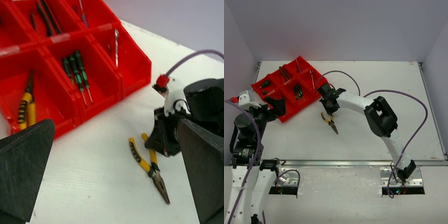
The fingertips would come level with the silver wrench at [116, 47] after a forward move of 38 centimetres.
